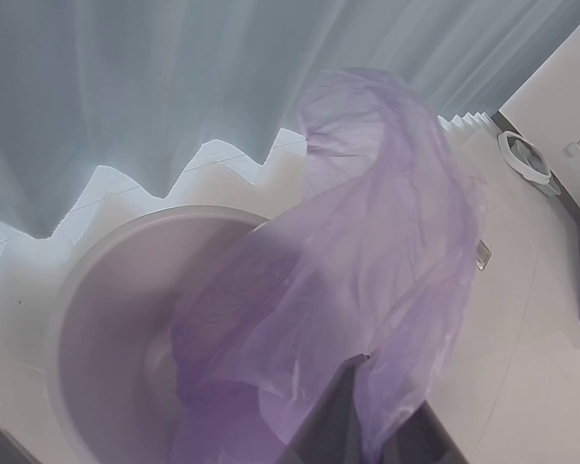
Q1. Estimate the distance from the camera to point (571,426). [cm] Tell me briefly.
A1. Depth: 44 centimeters.

Q2. Estimate the distance from the camera to point (284,35). [cm] Tell me briefly.
A2. Depth: 38 centimeters.

Q3. Estimate the distance from the camera to point (512,452). [cm] Tell me briefly.
A3. Depth: 39 centimeters.

Q4. Estimate the distance from the camera to point (530,92). [cm] Tell me briefly.
A4. Depth: 124 centimeters.

Q5. Estimate the distance from the camera to point (515,125). [cm] Tell me briefly.
A5. Depth: 142 centimeters.

